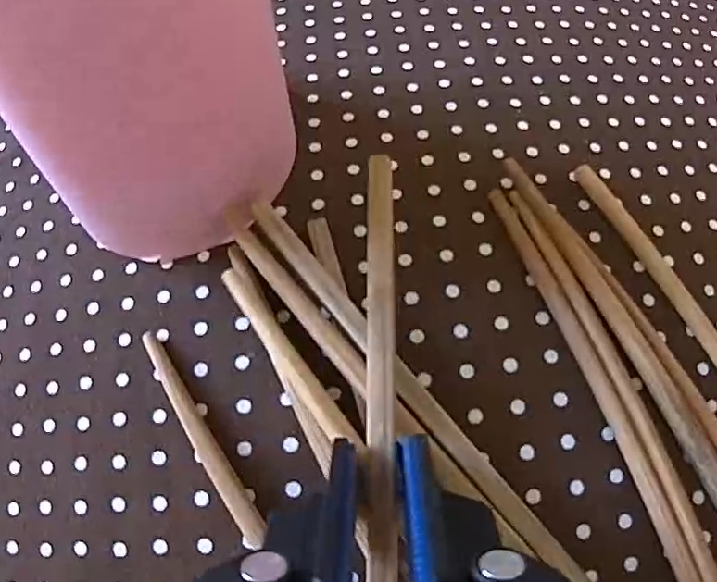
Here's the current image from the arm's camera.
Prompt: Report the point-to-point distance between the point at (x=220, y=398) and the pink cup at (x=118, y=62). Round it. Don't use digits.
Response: eight centimetres

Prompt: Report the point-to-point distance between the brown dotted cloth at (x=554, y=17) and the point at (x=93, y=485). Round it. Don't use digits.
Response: twenty-three centimetres

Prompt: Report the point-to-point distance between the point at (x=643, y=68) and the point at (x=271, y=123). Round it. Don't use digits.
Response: fourteen centimetres

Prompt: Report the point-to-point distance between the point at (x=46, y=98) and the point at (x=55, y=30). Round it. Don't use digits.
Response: two centimetres

